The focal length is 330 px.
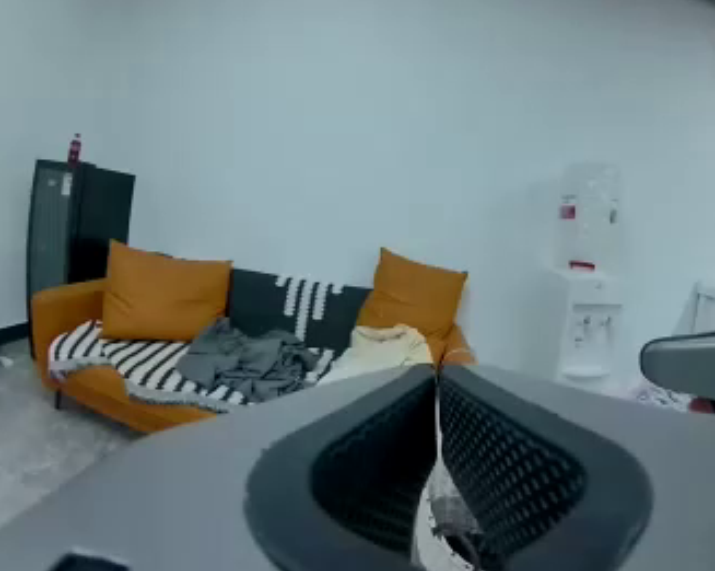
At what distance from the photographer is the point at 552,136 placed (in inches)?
48.67

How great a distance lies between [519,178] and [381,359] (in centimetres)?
98.7

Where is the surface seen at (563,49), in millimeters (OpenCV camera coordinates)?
(984, -1147, 1127)

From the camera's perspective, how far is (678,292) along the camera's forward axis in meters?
1.268

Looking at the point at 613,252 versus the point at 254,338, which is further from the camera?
the point at 254,338

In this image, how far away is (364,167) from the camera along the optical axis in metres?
1.416

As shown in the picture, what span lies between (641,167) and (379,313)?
58.62 inches

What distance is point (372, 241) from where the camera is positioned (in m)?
1.474

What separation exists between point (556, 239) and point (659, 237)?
0.619 meters

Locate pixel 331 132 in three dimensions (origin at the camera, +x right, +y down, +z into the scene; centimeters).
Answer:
(-14.1, -68.9, 140.9)

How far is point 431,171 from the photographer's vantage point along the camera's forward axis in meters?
1.369

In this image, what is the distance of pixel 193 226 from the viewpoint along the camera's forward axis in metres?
1.605

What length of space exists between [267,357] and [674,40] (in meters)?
2.604

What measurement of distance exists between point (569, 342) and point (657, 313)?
757mm

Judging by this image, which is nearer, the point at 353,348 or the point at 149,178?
the point at 353,348

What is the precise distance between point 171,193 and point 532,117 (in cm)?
183.1

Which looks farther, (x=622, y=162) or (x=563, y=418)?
(x=622, y=162)

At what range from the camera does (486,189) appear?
134.2cm

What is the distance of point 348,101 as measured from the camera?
136.7 cm

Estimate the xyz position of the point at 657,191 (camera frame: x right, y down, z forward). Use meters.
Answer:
(1.511, -0.415, 1.187)

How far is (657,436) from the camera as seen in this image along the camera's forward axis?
0.174 feet
